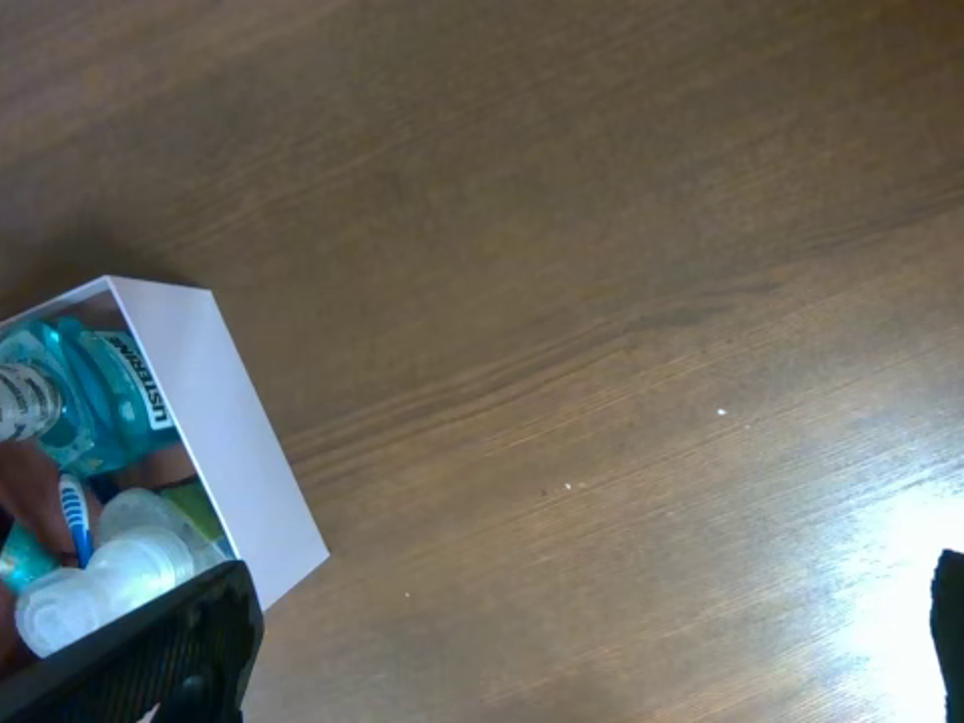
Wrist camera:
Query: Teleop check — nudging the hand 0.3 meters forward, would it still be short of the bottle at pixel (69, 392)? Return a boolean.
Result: False
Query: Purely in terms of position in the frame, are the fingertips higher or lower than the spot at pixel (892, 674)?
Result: Higher.
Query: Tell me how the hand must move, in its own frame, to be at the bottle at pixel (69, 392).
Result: Left by 0.223 meters, down by 0.061 meters, forward by 0.180 meters.
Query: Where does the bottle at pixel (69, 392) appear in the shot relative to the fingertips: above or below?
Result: Above.
